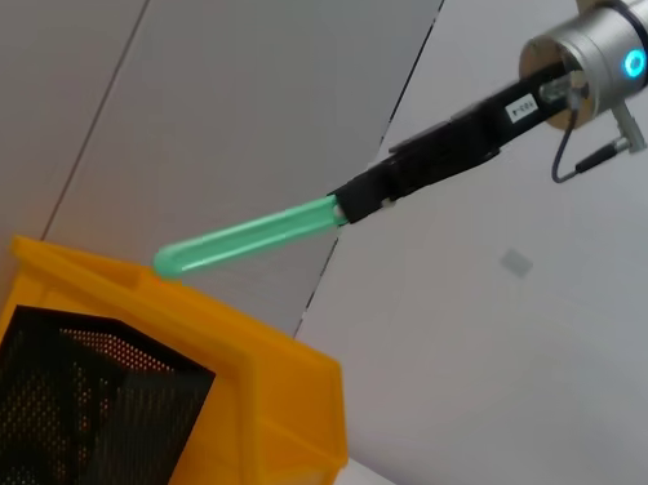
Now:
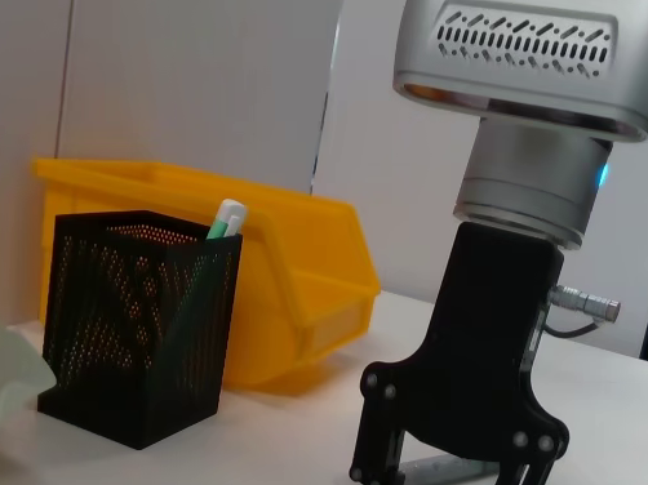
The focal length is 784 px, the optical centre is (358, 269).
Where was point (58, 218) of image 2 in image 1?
[18, 309]
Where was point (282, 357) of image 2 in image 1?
out of view
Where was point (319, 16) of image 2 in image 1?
[347, 166]
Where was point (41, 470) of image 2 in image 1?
out of view
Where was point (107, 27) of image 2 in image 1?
[135, 126]
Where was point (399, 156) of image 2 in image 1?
[394, 320]
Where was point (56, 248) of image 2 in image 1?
[5, 340]
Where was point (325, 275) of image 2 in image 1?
[292, 431]
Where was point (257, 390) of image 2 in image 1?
out of view
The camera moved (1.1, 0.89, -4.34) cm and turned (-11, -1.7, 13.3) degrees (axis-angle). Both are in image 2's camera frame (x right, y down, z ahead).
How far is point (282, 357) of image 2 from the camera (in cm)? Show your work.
Match in image 1: out of view, so can't triangulate
Depth by eye ≈ 49.8 cm
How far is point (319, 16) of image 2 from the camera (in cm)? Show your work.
Match in image 1: (347, 166)
Lens distortion: small
Without the rotation = (347, 166) rotated by (11, 1.7, -13.3) degrees = (328, 11)
Disparity in x = 328 − 319 = 9 px, too small to triangulate
Depth by eye ≈ 85.6 cm
